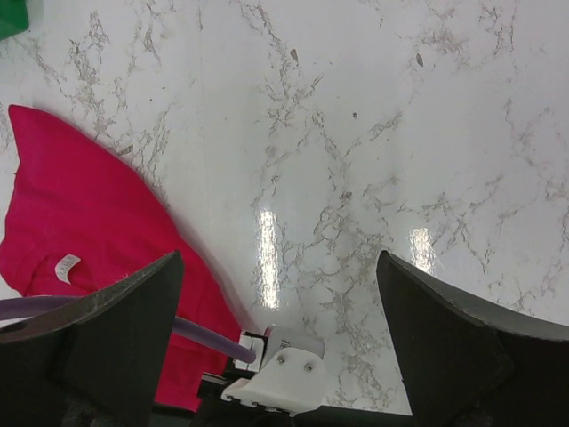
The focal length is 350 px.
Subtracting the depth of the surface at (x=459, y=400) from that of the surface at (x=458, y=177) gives 25 cm.
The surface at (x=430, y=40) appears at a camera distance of 34 cm.
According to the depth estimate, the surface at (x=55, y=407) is 7 cm from the camera.
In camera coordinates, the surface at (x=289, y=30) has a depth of 38 cm.
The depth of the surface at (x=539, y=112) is 31 cm.
